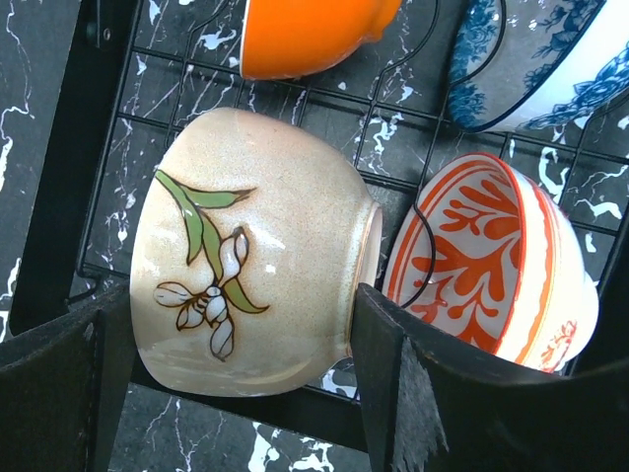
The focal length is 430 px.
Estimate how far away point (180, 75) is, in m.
0.260
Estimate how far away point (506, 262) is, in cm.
20.7
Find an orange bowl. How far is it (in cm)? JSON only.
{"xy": [302, 35], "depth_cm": 16.2}
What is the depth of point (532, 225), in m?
0.138
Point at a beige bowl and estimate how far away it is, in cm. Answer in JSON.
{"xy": [258, 232], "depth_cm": 12.4}
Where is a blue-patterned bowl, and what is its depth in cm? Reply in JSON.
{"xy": [587, 56], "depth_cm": 13.5}
